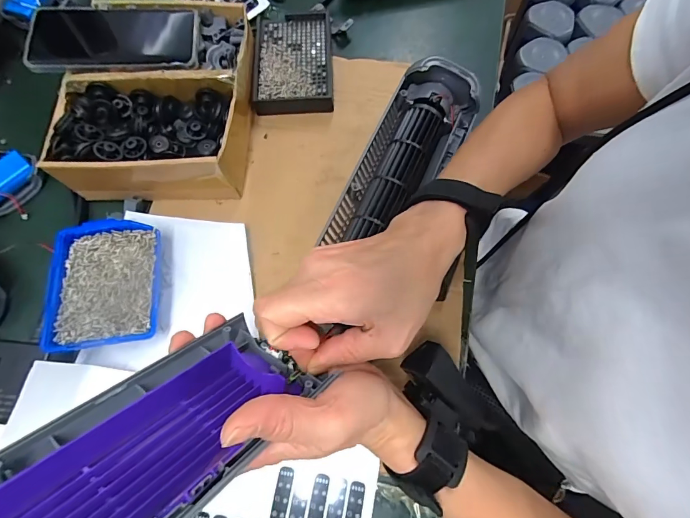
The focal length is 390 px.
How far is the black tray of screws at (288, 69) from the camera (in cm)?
46.7
